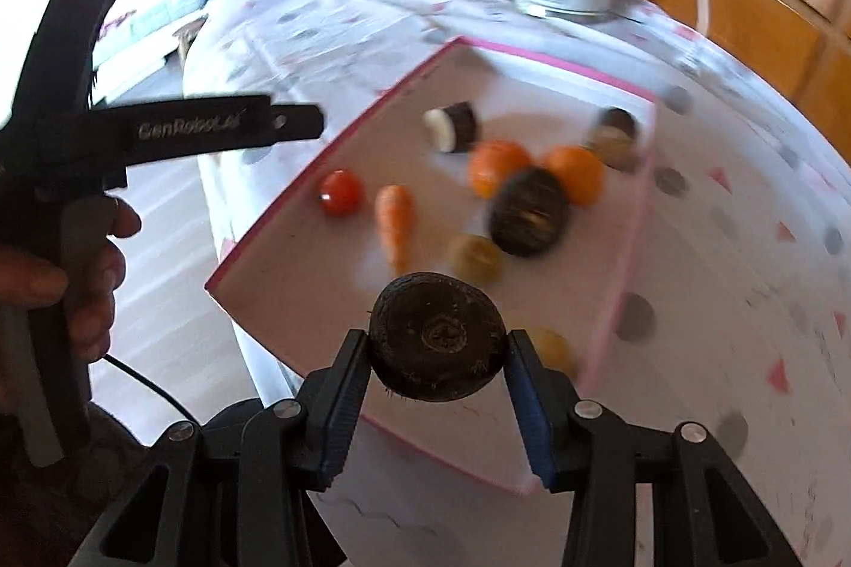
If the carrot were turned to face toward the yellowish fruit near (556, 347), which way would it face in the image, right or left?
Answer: right
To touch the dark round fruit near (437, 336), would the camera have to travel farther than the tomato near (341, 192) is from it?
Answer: no
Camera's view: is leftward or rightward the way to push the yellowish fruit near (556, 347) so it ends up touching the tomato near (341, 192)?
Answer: leftward
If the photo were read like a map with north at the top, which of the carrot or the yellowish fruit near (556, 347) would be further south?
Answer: the yellowish fruit
